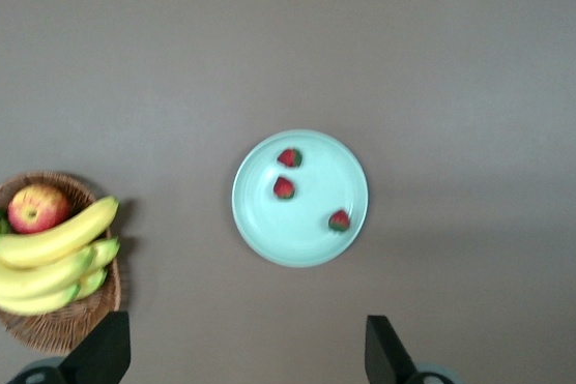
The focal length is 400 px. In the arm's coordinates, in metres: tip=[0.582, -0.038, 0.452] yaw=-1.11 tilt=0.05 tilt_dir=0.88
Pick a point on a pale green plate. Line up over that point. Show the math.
Pale green plate: at (287, 231)
Spot straight below the gripper: (273, 214)
Offset right in the picture ≈ 0.021 m
Offset up in the picture ≈ -0.026 m
Picture right, in the arm's axes = (cos(yaw), sin(yaw)) = (cos(-1.11), sin(-1.11)) = (0.445, -0.896)
Picture up, in the arm's axes = (-sin(yaw), cos(yaw)) = (0.896, 0.445)
Move = offset right × picture right + offset up × picture up = 0.021 × (0.445, -0.896) + (-0.026) × (0.896, 0.445) = (-0.014, -0.030) m
Goal = tip + move = (0.582, -0.038) + (-0.014, -0.030) = (0.568, -0.068) m
Distance to move = √((-0.014)² + (-0.030)²) = 0.033 m
Lined up to begin with (within 0.02 m)? 0.033 ≥ 0.02, so no
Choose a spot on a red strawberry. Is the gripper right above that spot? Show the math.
Red strawberry: at (285, 189)
Spot straight below the gripper: (273, 214)
Offset right in the picture ≈ 0.018 m
Offset up in the picture ≈ 0.039 m
Picture right, in the arm's axes = (cos(yaw), sin(yaw)) = (cos(-1.11), sin(-1.11)) = (0.445, -0.896)
Picture up, in the arm's axes = (-sin(yaw), cos(yaw)) = (0.896, 0.445)
Move = offset right × picture right + offset up × picture up = 0.018 × (0.445, -0.896) + 0.039 × (0.896, 0.445) = (0.043, 0.001) m
Goal = tip + move = (0.582, -0.038) + (0.043, 0.001) = (0.625, -0.037) m
Distance to move = √(0.043² + 0.001²) = 0.043 m
Lined up (within 0.02 m)? 0.043 ≥ 0.02, so no
